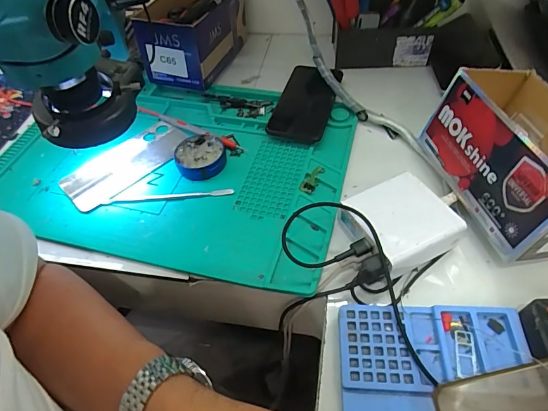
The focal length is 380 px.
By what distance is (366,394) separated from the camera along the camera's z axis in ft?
0.993

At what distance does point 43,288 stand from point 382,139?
0.412 meters

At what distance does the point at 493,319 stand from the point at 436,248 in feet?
0.246

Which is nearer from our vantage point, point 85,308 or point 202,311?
point 85,308

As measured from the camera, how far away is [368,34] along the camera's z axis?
1.824 ft

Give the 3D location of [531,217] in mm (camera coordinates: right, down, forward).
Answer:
(217, 10, 323)

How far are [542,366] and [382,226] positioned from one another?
158 millimetres

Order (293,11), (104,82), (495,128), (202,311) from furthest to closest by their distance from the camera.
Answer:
(293,11)
(202,311)
(104,82)
(495,128)

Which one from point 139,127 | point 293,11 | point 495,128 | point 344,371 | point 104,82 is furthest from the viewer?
point 293,11

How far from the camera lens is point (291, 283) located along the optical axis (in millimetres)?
365

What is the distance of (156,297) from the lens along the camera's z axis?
1.443ft

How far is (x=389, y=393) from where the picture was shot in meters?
0.302

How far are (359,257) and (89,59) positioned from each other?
29.9 cm

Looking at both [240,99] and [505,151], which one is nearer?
[505,151]

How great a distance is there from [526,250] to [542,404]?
0.123m

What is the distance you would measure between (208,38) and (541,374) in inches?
20.73

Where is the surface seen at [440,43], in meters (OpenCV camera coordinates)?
(0.271, -0.264, 0.623)

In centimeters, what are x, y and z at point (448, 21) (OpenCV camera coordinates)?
(28.0, -29.6, 61.7)

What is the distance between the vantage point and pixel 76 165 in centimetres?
49.4

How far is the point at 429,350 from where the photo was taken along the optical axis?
1.047 ft

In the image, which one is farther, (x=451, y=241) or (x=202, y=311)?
(x=202, y=311)

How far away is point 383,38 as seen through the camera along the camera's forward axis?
0.561 meters

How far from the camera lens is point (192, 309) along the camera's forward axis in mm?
456
